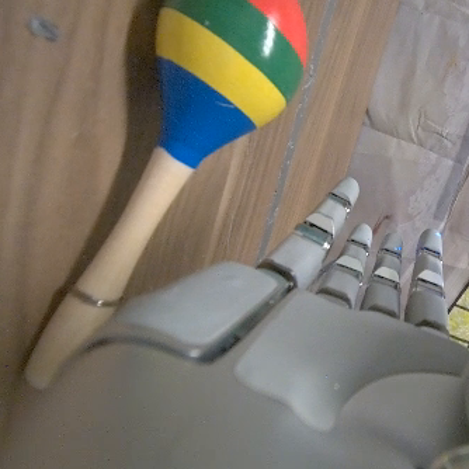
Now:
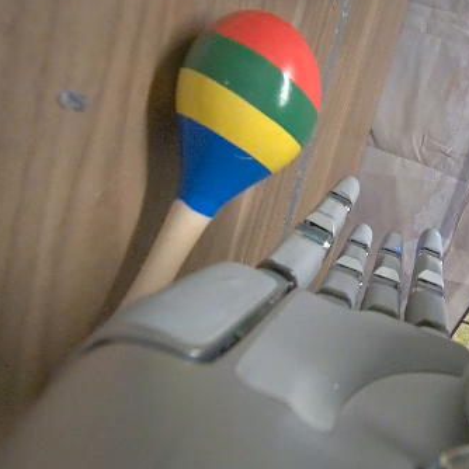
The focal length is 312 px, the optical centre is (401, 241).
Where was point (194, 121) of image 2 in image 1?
[174, 63]
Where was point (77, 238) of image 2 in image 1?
[53, 178]
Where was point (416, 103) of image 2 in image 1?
[413, 82]
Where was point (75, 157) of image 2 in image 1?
[48, 91]
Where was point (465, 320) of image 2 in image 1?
[457, 304]
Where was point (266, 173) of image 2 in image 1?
[250, 126]
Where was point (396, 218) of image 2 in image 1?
[391, 200]
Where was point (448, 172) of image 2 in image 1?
[444, 154]
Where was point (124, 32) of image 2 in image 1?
out of view
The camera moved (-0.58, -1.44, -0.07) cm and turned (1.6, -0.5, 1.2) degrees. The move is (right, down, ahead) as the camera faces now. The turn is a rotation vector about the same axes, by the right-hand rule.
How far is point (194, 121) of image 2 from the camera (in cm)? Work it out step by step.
Same point in image 1: (174, 63)
Lens distortion: small, but non-square pixels can throw off triangulation
Depth by eye ≈ 12.6 cm
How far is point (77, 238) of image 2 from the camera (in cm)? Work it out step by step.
Same point in image 1: (53, 178)
Lens distortion: small, but non-square pixels can throw off triangulation
Depth by eye ≈ 11.8 cm
